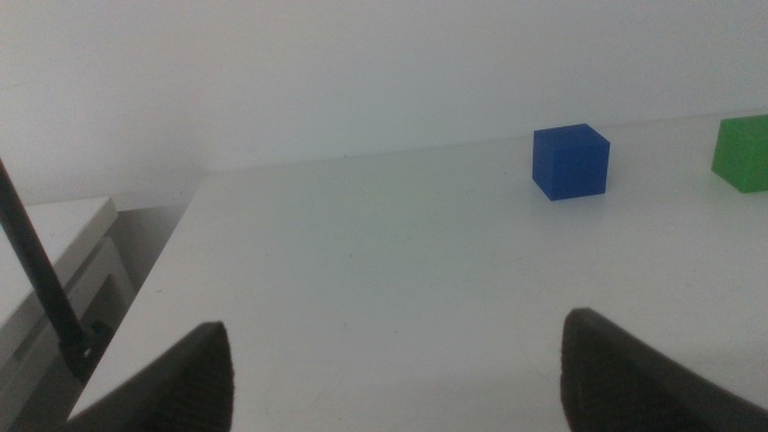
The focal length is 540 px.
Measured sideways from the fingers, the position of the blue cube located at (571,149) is 16 cm right.
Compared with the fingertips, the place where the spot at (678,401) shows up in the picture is lower.
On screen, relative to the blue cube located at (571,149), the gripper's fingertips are lower.
